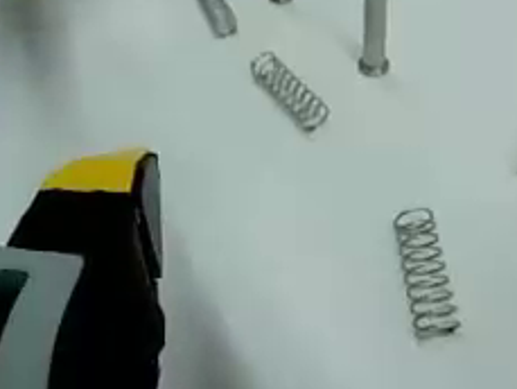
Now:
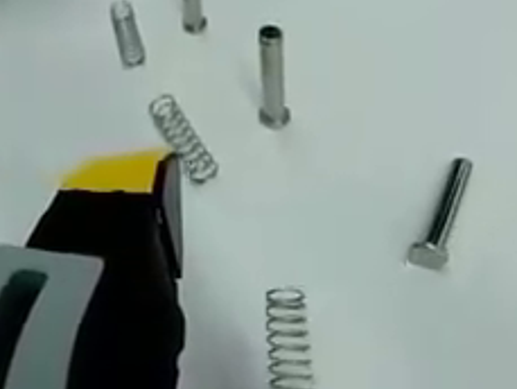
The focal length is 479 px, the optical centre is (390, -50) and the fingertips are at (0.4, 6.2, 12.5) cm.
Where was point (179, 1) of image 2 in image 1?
out of view
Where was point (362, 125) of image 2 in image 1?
[457, 67]
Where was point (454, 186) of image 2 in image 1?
out of view
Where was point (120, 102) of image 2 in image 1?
[217, 67]
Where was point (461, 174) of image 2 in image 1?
out of view
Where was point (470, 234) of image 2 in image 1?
out of view
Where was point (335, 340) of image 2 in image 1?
[468, 260]
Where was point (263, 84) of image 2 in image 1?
[364, 34]
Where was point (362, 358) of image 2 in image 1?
[495, 271]
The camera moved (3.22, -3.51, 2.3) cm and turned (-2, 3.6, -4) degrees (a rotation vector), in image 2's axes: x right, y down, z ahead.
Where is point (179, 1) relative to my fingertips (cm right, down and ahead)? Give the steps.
In image 1: out of view, so can't triangulate
Depth ≈ 31.7 cm
Right of the camera ≈ -15.0 cm
Down from the camera ≈ 3.6 cm
From the fingertips = (right, down, depth) − fingertips = (-15.0, 3.6, 31.7) − (0.4, 6.2, 12.5) = (-15.4, -2.6, 19.2) cm
Is that point where the fingertips would close? no
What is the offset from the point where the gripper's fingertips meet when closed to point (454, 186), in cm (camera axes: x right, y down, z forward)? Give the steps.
In image 1: out of view, so can't triangulate
Depth ≈ 20.7 cm
Right of the camera ≈ 3.1 cm
Down from the camera ≈ 11.2 cm
From the fingertips = (right, down, depth) − fingertips = (3.1, 11.2, 20.7) − (0.4, 6.2, 12.5) = (2.7, 5.0, 8.2) cm
Is that point where the fingertips would close? no
